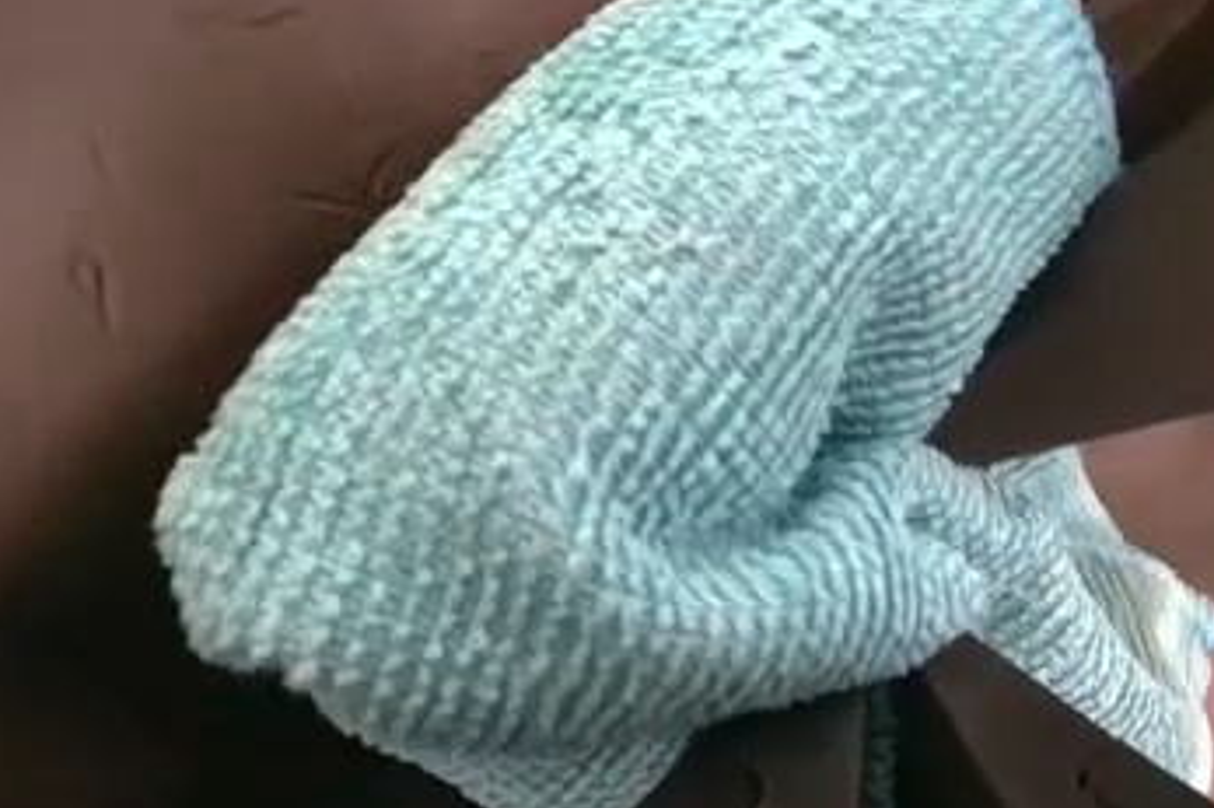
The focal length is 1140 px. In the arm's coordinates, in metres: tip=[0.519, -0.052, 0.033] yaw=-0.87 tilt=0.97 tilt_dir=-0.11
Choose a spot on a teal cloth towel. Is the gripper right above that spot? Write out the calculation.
Teal cloth towel: at (568, 519)
Spot straight below the gripper: (651, 675)
Gap right in the image ≈ -0.039 m
Gap up in the image ≈ 0.007 m
Image right, in the arm's axes = (cos(yaw), sin(yaw)) = (cos(-0.87), sin(-0.87)) = (0.645, -0.764)
Image up, in the arm's axes = (-sin(yaw), cos(yaw)) = (0.764, 0.645)
Move = gap right × image right + gap up × image up = -0.039 × (0.645, -0.764) + 0.007 × (0.764, 0.645) = (-0.020, 0.034) m
New position = tip + move = (0.519, -0.052) + (-0.020, 0.034) = (0.499, -0.018) m
Distance to move = √((-0.020)² + 0.034²) = 0.039 m
Lined up (within 0.02 m)? 0.039 ≥ 0.02, so no
